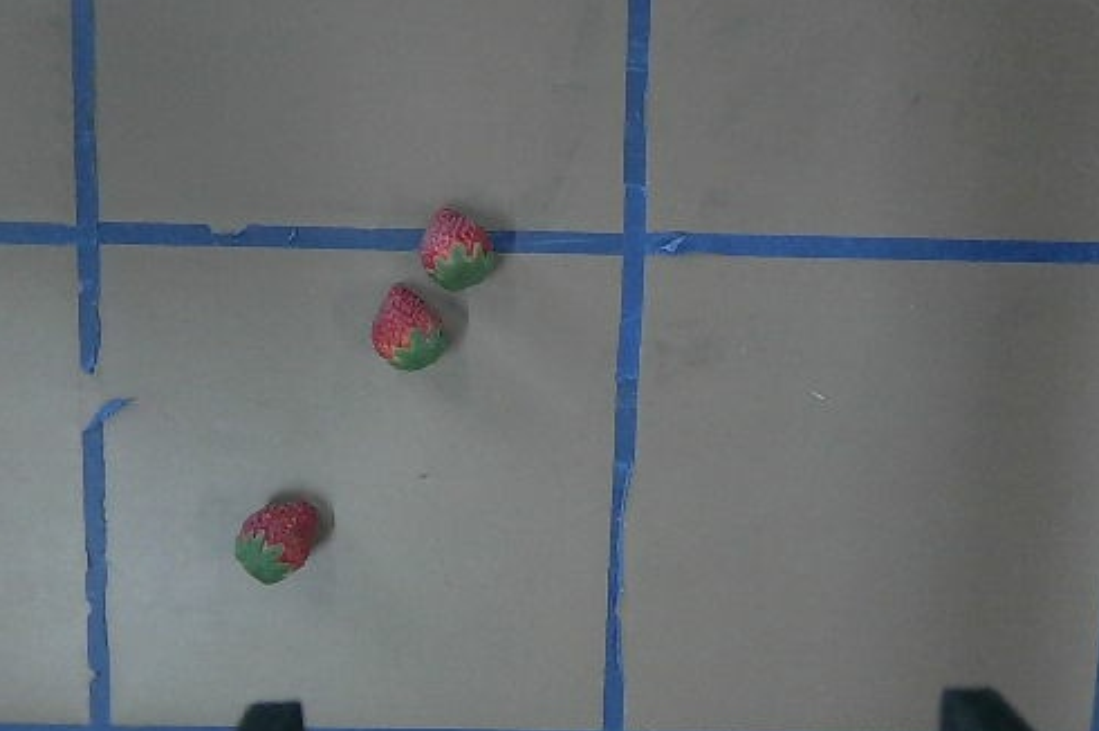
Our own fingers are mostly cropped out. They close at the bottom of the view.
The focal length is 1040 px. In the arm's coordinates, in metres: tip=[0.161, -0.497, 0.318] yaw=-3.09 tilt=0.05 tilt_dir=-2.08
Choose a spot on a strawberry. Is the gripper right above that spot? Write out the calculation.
Strawberry: pixel (456, 250)
Going straight down, the gripper lands at: (554, 426)
Offset right in the image ≈ -0.040 m
Offset up in the image ≈ 0.080 m
Image right, in the arm's axes = (cos(yaw), sin(yaw)) = (cos(-3.09), sin(-3.09)) = (-0.999, -0.052)
Image up, in the arm's axes = (-sin(yaw), cos(yaw)) = (0.052, -0.999)
Move = offset right × image right + offset up × image up = -0.040 × (-0.999, -0.052) + 0.080 × (0.052, -0.999) = (0.044, -0.078) m
Goal = tip + move = (0.161, -0.497) + (0.044, -0.078) = (0.205, -0.575) m
Distance to move = √(0.044² + (-0.078)²) = 0.090 m
Lined up (within 0.02 m)? 0.090 ≥ 0.02, so no
